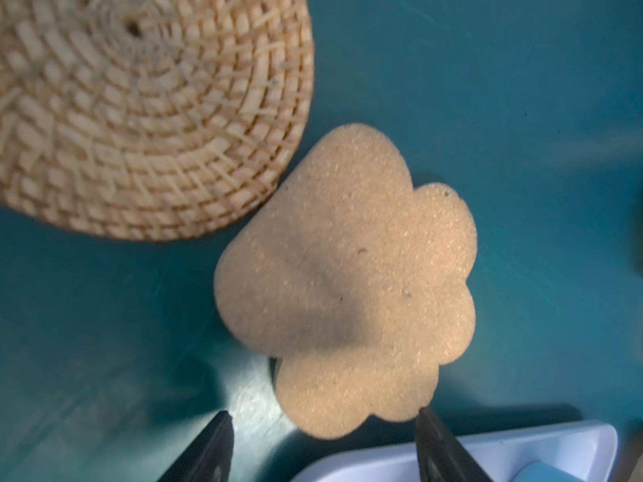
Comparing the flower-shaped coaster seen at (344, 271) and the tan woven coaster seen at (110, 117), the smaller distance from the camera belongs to the tan woven coaster.
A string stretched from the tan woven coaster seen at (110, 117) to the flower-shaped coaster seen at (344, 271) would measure 0.083 meters.
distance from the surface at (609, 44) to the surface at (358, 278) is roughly 0.196 meters
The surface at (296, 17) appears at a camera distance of 0.092 meters.
